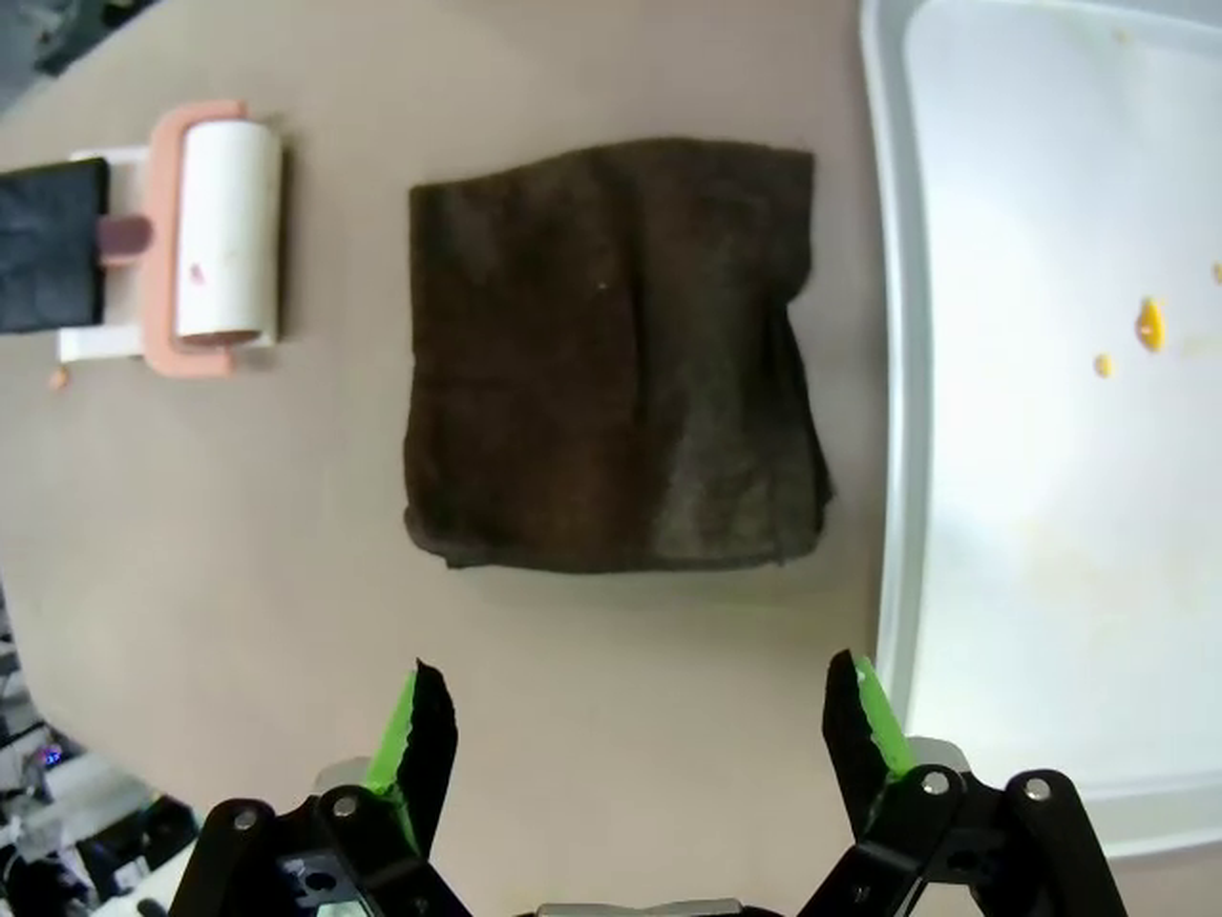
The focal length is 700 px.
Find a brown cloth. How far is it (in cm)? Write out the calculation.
Position in the image: (613, 411)
Opposite edges: (606, 147), (619, 569)
Span in pixels = sqrt((619 - 606)^2 + (569 - 147)^2) = 422 px
Actual span: about 16.2 cm
Depth = focal length * actual span / span in pixels = 700 * 16.2 / 422 = 26.9 cm
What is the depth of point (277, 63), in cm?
30.8
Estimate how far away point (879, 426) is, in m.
0.242
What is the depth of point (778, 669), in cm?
26.6
